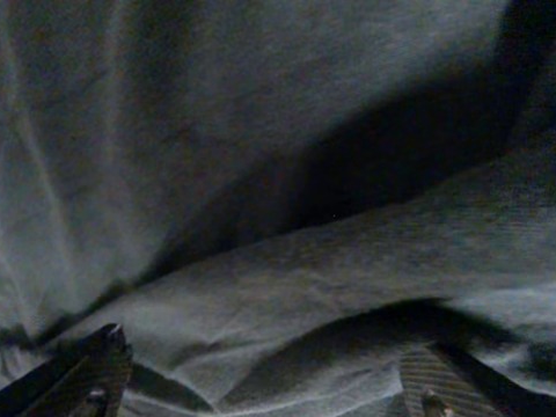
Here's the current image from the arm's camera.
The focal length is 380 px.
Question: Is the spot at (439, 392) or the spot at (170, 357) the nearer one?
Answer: the spot at (439, 392)

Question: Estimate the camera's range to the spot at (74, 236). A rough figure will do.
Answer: 16cm

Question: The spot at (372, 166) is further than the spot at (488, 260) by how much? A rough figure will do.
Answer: 2cm

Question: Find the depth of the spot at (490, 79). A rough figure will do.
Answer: 8cm

